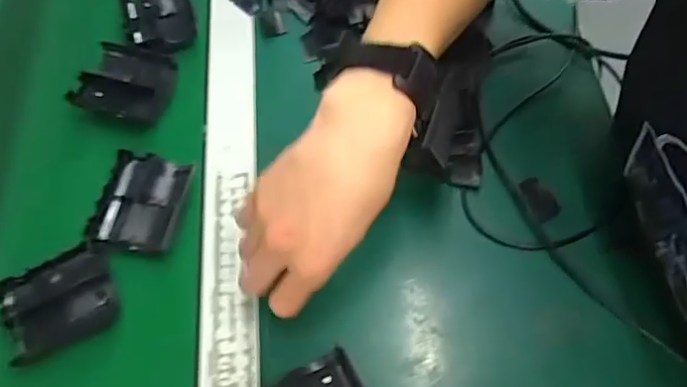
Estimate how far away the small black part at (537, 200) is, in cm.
43.5
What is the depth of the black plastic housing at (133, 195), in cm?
44.8
